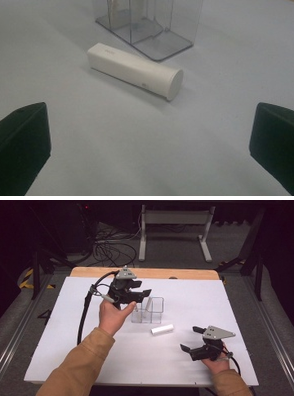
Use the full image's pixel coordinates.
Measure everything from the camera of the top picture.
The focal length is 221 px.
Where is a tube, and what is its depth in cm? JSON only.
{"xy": [135, 69], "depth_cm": 18.2}
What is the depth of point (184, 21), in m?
0.21
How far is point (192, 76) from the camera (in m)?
0.21
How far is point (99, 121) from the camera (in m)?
0.17
